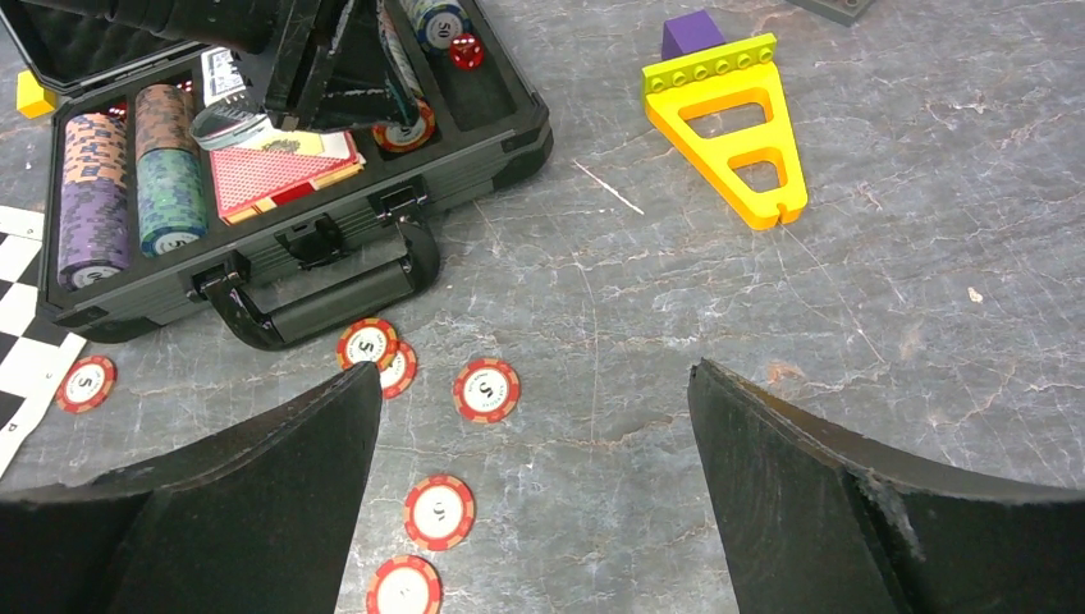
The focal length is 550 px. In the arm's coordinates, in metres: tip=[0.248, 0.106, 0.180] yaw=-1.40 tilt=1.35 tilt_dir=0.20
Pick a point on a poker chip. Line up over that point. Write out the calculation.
Poker chip: pixel (488, 380)
Spot straight below the gripper: (577, 479)
Gap right in the picture: about -0.052 m
Gap up in the picture: about 0.059 m
Picture right, in the arm's axes = (cos(yaw), sin(yaw)) = (cos(-1.40), sin(-1.40)) = (0.170, -0.985)
Picture up, in the arm's axes = (-sin(yaw), cos(yaw)) = (0.985, 0.170)
Move = gap right * picture right + gap up * picture up = -0.052 * (0.170, -0.985) + 0.059 * (0.985, 0.170) = (0.049, 0.061) m
New position = tip + move = (0.248, 0.106) + (0.049, 0.061) = (0.297, 0.167) m
Distance to move = sqrt(0.049^2 + 0.061^2) = 0.078 m
Lined up before moving (within 0.02 m)? 0.078 >= 0.02, so no
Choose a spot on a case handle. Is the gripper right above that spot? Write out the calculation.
Case handle: pixel (397, 280)
Spot straight below the gripper: (577, 479)
Gap right in the picture: about -0.108 m
Gap up in the picture: about 0.120 m
Picture right, in the arm's axes = (cos(yaw), sin(yaw)) = (cos(-1.40), sin(-1.40)) = (0.170, -0.985)
Picture up, in the arm's axes = (-sin(yaw), cos(yaw)) = (0.985, 0.170)
Move = gap right * picture right + gap up * picture up = -0.108 * (0.170, -0.985) + 0.120 * (0.985, 0.170) = (0.100, 0.127) m
New position = tip + move = (0.248, 0.106) + (0.100, 0.127) = (0.348, 0.233) m
Distance to move = sqrt(0.100^2 + 0.127^2) = 0.162 m
Lined up (within 0.02 m)? 0.162 >= 0.02, so no
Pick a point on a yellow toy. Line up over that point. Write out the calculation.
Yellow toy: pixel (717, 79)
Spot straight below the gripper: (577, 479)
Gap right in the picture: about 0.111 m
Gap up in the picture: about 0.271 m
Picture right, in the arm's axes = (cos(yaw), sin(yaw)) = (cos(-1.40), sin(-1.40)) = (0.170, -0.985)
Picture up, in the arm's axes = (-sin(yaw), cos(yaw)) = (0.985, 0.170)
Move = gap right * picture right + gap up * picture up = 0.111 * (0.170, -0.985) + 0.271 * (0.985, 0.170) = (0.286, -0.063) m
New position = tip + move = (0.248, 0.106) + (0.286, -0.063) = (0.534, 0.043) m
Distance to move = sqrt(0.286^2 + (-0.063)^2) = 0.293 m
Lined up before moving (within 0.02 m)? 0.293 >= 0.02, so no
